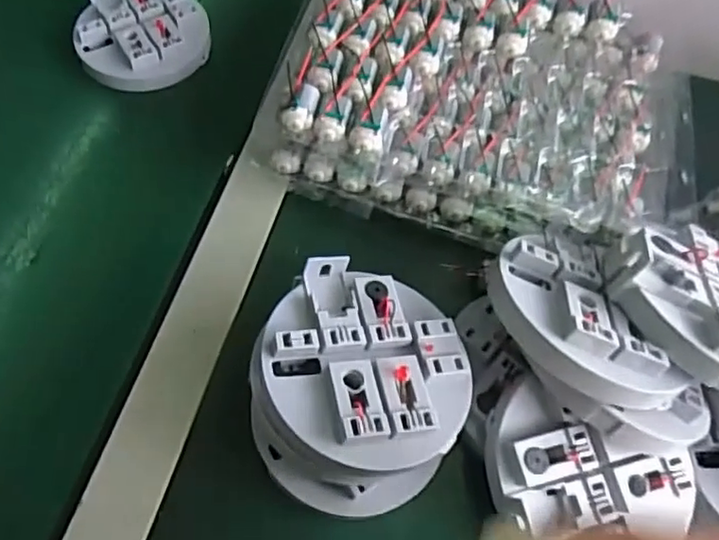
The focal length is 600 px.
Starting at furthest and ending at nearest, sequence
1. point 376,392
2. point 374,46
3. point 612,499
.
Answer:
point 374,46 → point 612,499 → point 376,392

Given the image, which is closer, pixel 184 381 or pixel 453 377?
pixel 453 377

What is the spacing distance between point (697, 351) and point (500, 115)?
186 mm

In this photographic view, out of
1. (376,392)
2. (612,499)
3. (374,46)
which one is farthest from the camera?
(374,46)

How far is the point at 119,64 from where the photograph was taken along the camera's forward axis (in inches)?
16.59

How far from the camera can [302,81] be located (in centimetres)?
36.7

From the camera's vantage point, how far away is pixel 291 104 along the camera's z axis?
1.157 ft

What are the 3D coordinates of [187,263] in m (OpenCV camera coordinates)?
(-0.108, -0.004, 0.363)

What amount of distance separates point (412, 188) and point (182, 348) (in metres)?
0.17

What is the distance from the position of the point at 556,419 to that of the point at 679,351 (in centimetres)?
6.5

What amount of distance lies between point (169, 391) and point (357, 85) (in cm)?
21.6

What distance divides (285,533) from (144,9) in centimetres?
38.8

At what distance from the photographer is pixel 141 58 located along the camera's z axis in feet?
1.37

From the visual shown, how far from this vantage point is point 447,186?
0.38 meters

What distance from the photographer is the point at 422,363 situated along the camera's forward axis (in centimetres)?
30.0

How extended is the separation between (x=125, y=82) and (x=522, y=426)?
35.5 centimetres

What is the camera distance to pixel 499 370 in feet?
1.12

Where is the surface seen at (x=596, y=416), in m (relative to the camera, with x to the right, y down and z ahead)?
(0.109, 0.068, 0.304)

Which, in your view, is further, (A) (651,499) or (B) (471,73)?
(B) (471,73)

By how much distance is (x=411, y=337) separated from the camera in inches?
12.06

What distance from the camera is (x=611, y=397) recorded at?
0.30m

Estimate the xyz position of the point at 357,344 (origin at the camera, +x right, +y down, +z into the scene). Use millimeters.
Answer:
(-2, 36, 298)

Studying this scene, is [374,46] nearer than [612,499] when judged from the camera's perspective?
No
